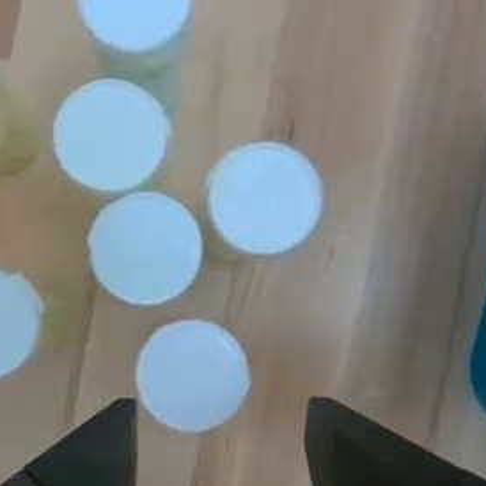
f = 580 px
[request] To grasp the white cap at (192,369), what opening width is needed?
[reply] 2.6 centimeters
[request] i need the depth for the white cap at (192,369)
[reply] 13.4 centimeters
